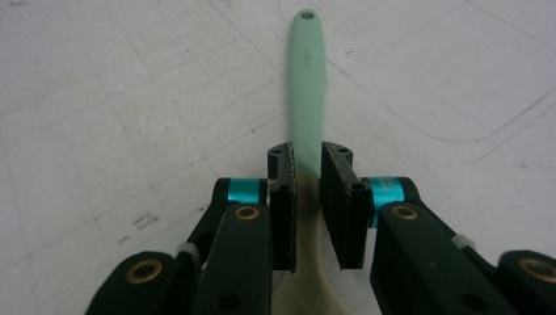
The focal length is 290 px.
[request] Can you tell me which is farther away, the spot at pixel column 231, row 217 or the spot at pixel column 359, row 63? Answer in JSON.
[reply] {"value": "spot at pixel column 359, row 63"}
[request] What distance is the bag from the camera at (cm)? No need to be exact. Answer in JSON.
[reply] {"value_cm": null}
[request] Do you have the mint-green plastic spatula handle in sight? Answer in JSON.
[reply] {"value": true}
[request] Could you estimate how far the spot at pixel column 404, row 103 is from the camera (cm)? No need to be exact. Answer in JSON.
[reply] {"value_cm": 13}
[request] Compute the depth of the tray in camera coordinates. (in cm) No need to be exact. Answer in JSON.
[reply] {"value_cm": null}
